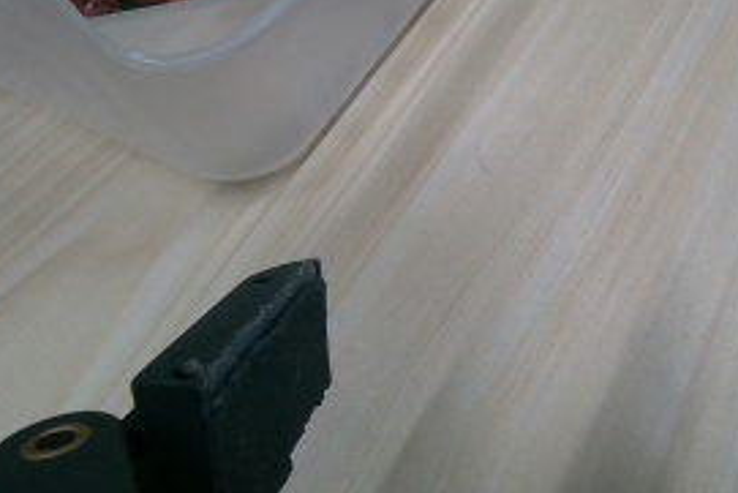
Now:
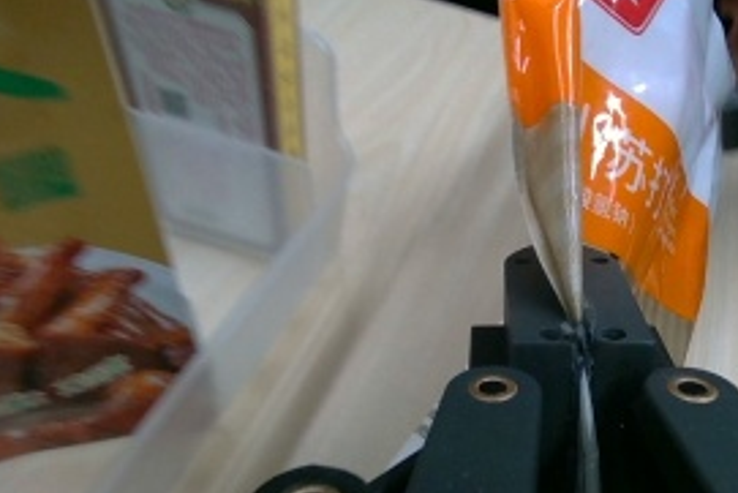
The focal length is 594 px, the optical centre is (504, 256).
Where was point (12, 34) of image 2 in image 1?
out of view
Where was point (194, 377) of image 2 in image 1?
out of view
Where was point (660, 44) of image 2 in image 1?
out of view
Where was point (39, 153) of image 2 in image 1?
out of view
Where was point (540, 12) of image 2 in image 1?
out of view
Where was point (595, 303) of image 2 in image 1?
out of view
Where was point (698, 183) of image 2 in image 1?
out of view
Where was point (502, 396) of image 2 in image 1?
on the gripper
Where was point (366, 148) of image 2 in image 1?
out of view
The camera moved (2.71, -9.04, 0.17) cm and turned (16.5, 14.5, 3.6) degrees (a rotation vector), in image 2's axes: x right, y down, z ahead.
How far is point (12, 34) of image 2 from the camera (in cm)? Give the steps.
Same point in image 1: out of view, so can't triangulate
Depth ≈ 10.9 cm
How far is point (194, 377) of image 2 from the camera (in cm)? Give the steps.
Same point in image 1: out of view, so can't triangulate
Depth ≈ 16.6 cm
